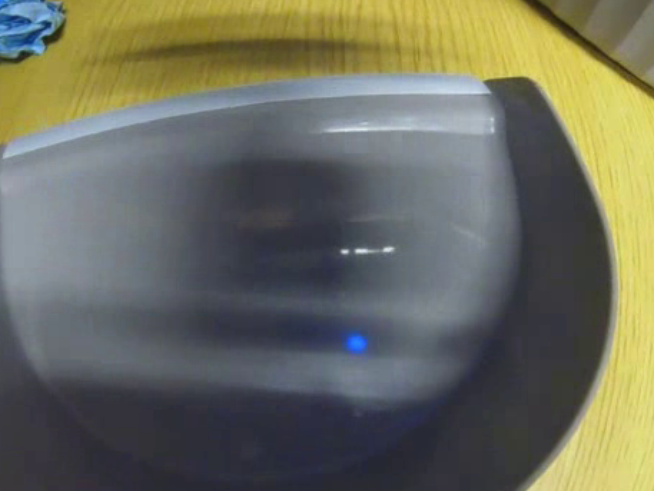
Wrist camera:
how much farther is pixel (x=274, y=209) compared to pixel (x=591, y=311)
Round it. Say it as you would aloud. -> four centimetres
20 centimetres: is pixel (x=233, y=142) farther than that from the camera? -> no
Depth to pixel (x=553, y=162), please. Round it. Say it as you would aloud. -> thirteen centimetres
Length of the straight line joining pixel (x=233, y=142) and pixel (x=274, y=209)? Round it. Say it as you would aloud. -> three centimetres
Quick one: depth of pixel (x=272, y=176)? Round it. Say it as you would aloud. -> fourteen centimetres
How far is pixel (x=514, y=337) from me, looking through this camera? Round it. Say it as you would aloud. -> thirteen centimetres
